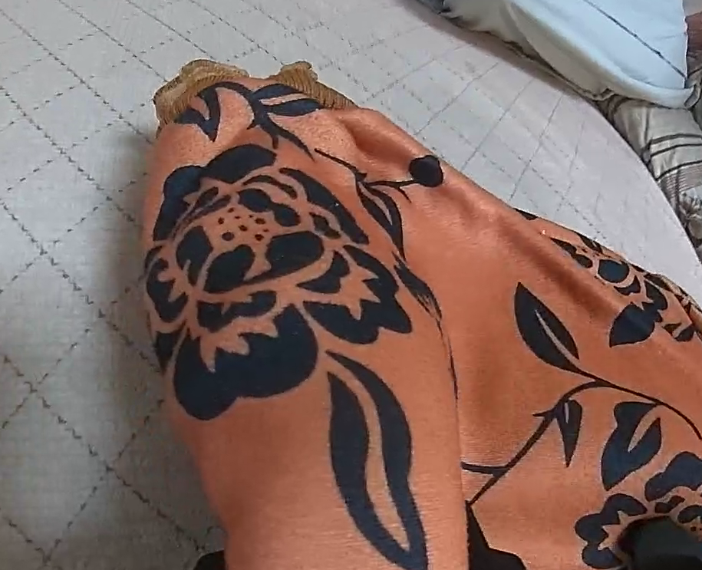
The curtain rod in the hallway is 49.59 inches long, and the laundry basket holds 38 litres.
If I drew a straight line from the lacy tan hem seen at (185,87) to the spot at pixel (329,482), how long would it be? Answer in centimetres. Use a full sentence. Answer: A string stretched from the lacy tan hem seen at (185,87) to the spot at pixel (329,482) would measure 13.9 centimetres.
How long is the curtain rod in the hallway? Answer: 49.59 inches
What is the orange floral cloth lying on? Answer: It is lying on a pale quilted surface with a stitched diamond pattern.
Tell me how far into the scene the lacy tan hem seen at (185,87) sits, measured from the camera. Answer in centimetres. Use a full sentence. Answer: The range from the camera to the lacy tan hem seen at (185,87) is 14.9 centimetres.
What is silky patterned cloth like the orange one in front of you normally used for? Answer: It is normally used for making clothes such as dresses, blouses or scarves.
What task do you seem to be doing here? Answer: I seem to be handling or folding a piece of silky floral fabric.
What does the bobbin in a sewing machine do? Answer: It holds the lower thread that locks with the upper thread to form each stitch.
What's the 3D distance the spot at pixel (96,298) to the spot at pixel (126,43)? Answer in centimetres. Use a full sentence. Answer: The Euclidean distance from the spot at pixel (96,298) to the spot at pixel (126,43) measures 16.4 centimetres.
